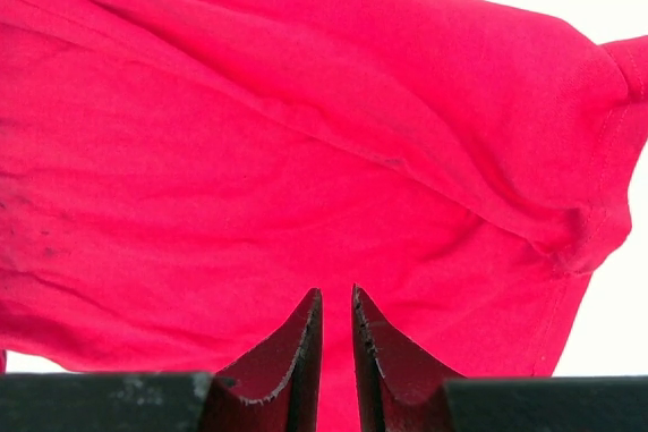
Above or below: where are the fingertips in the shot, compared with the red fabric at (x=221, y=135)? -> below
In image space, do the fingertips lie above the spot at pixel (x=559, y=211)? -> no
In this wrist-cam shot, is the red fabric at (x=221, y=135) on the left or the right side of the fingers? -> left
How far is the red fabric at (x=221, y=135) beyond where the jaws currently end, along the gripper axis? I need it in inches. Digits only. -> 5.6
